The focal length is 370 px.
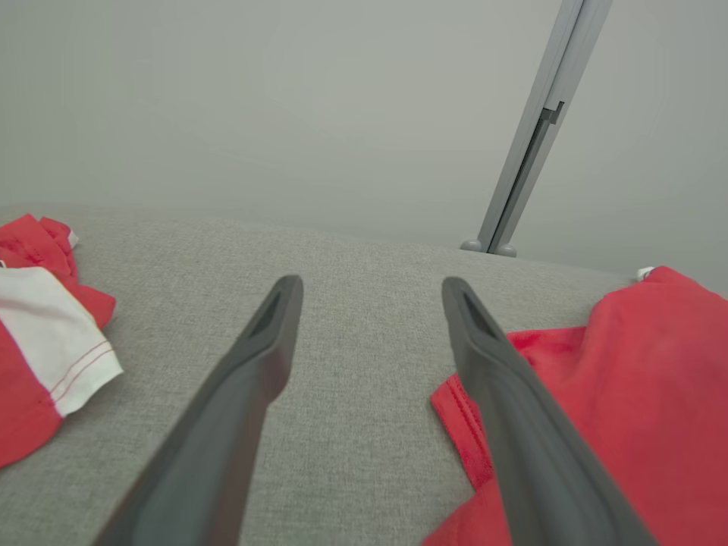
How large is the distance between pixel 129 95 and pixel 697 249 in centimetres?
106.2

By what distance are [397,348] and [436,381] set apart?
33mm

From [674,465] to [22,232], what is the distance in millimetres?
418

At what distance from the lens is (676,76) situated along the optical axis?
53.3 cm

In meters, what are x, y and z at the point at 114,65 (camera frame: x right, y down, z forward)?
(-0.377, -0.313, 0.562)

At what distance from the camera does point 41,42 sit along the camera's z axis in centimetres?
54.5

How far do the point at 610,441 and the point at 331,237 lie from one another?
278 millimetres

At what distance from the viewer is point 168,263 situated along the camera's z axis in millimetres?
293

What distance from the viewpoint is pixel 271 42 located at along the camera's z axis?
539 millimetres

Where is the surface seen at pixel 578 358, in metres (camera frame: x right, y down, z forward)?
(0.125, 0.050, 0.210)

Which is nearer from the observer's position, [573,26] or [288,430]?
[288,430]

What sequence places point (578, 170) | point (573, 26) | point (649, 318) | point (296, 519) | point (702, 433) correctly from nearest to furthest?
1. point (296, 519)
2. point (702, 433)
3. point (649, 318)
4. point (573, 26)
5. point (578, 170)

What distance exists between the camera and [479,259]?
1.249ft

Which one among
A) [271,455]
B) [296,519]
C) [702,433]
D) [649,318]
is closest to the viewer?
[296,519]

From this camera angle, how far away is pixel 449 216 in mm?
679

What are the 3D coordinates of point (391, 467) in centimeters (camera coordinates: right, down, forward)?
(1.3, 9.2, 17.7)

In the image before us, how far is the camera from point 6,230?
0.865 ft

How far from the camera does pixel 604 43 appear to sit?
1.697 ft

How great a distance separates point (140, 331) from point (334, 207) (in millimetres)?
480

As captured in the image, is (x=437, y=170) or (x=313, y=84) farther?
(x=437, y=170)

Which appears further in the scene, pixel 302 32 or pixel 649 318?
pixel 302 32

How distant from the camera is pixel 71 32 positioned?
53.9 cm

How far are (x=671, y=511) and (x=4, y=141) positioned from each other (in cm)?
94.6
